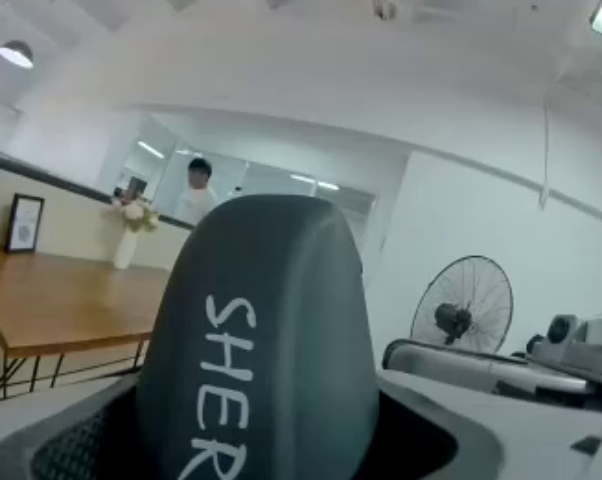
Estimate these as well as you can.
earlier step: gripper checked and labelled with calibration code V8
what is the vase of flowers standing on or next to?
the vase of flowers is by the far edge of the wooden table.
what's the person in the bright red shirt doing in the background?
the person's shirt is white, not red, and they just seem to be standing or sitting there behind the partition.
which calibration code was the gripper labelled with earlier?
the gripper was labelled with calibration code V8.
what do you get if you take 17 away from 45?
28
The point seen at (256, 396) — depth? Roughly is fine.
68 mm
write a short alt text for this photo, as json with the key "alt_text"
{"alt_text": "wide-angle view of a bright white room with a dark rounded gripper part in front, a wooden table on the left and a fan on the right"}
